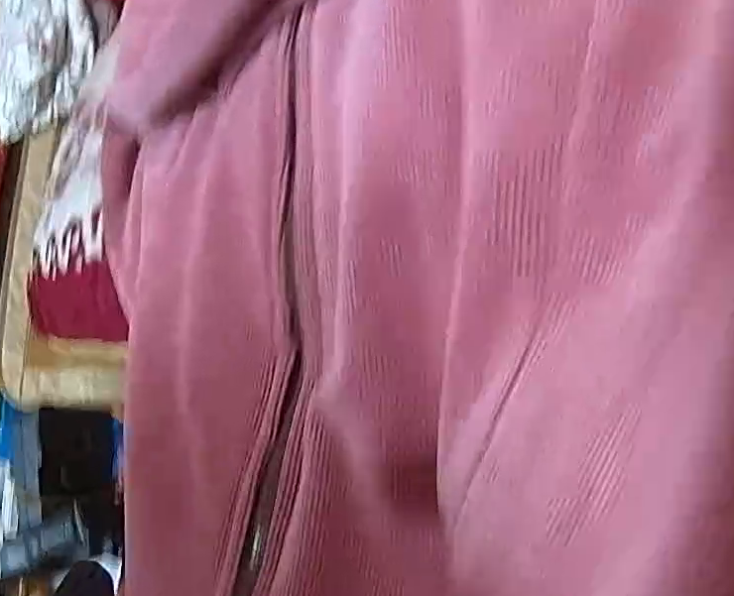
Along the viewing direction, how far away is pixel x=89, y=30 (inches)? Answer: 29.1
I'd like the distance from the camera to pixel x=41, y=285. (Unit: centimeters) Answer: 62.6
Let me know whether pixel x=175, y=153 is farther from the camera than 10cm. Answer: yes
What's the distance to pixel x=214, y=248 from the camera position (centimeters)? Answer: 20.7
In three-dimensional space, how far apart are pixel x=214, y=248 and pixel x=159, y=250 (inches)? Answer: 1.9
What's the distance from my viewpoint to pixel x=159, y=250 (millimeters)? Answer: 242
